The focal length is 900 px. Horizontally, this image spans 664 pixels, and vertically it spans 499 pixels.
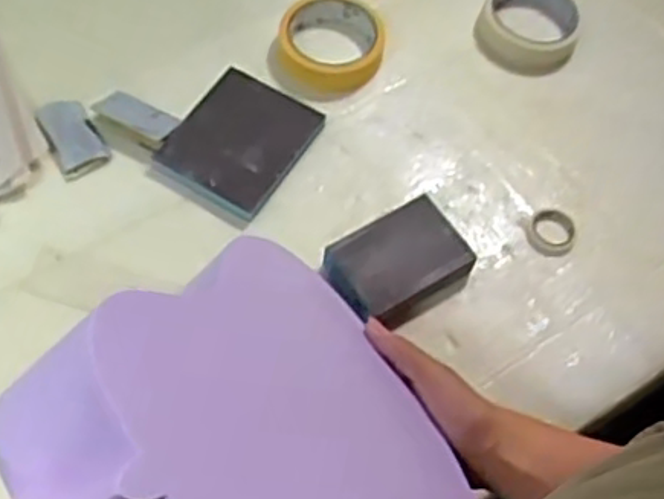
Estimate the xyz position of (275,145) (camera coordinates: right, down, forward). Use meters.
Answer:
(-0.044, -0.081, 0.709)

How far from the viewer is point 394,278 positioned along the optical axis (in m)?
0.666

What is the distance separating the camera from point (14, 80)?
77.4 cm

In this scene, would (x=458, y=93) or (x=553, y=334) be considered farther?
(x=458, y=93)

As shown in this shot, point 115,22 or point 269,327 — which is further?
point 115,22

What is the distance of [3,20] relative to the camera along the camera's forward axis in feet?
2.602

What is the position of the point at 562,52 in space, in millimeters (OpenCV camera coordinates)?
(198, -169, 784)

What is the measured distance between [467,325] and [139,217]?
0.870ft

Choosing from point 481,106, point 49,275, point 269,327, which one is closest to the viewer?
point 269,327

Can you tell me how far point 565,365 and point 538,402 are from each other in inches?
1.41

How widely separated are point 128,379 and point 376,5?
53.0 centimetres

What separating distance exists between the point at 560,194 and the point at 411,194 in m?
0.118

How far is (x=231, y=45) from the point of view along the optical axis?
0.800 m

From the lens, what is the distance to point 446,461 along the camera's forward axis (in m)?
0.530

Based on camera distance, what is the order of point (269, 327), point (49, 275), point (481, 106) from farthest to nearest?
point (481, 106), point (49, 275), point (269, 327)

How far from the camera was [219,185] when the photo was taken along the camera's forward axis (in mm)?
704

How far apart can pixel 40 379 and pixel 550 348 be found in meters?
0.423

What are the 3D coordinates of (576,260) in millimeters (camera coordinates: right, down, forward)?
(189, 8, 700)

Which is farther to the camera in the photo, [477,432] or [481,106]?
[481,106]

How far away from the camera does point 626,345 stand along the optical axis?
26.40 inches

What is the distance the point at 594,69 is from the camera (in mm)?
788

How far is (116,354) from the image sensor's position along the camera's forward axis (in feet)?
1.129

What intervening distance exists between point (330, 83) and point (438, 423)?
32.6 centimetres
